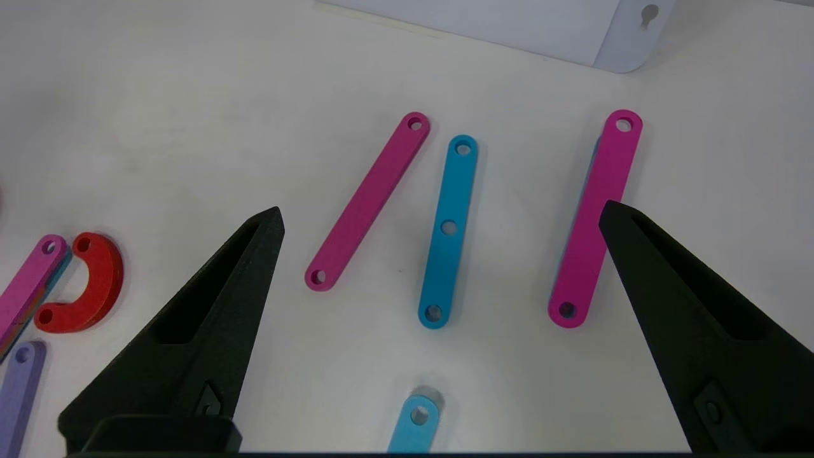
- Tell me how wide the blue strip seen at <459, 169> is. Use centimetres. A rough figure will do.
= 2
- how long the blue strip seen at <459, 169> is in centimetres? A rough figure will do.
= 12
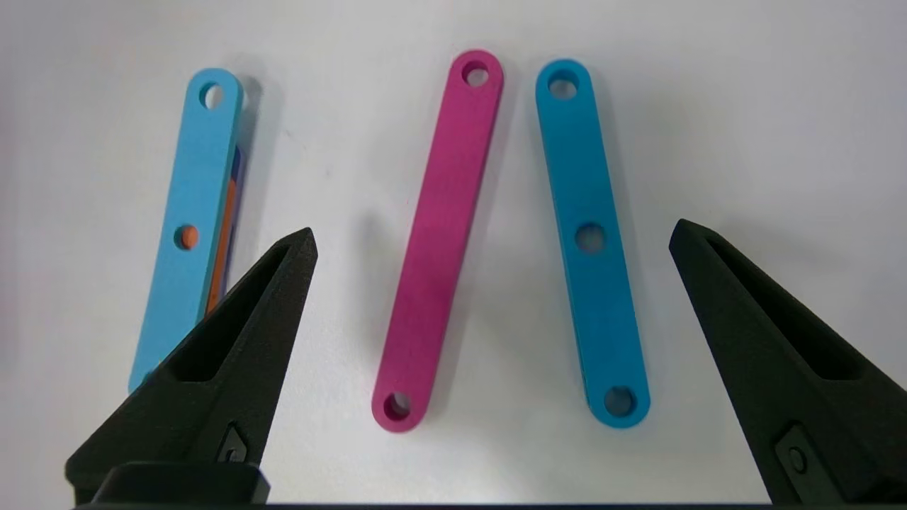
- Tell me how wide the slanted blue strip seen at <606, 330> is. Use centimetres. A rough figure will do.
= 2
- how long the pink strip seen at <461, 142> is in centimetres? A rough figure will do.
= 13
